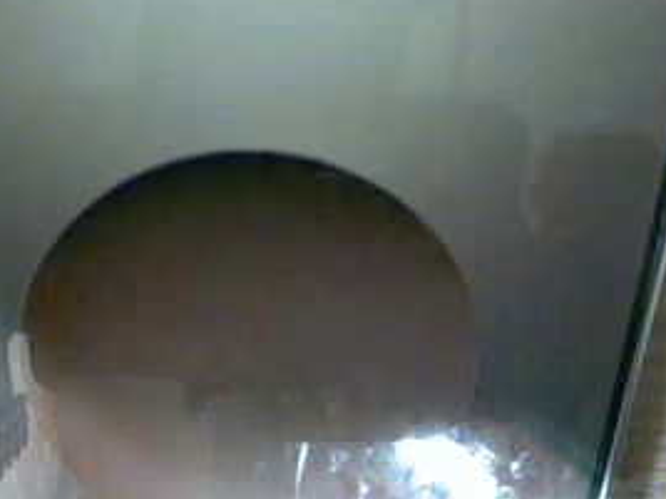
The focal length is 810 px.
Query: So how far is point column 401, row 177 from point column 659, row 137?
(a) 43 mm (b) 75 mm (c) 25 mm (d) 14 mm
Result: (c)
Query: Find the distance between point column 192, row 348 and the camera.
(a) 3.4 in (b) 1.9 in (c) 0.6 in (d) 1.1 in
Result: (a)
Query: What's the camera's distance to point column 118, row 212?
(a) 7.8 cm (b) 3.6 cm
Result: (a)
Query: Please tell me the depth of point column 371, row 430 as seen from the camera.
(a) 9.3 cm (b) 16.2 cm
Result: (a)
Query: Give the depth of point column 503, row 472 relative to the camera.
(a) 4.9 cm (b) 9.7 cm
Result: (b)
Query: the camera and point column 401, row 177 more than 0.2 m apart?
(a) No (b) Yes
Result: (a)
